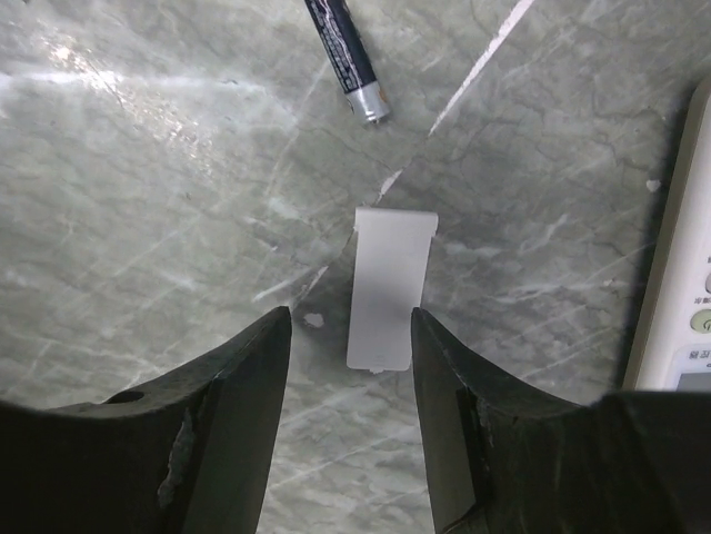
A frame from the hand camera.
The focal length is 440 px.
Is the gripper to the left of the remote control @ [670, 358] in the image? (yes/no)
Yes.

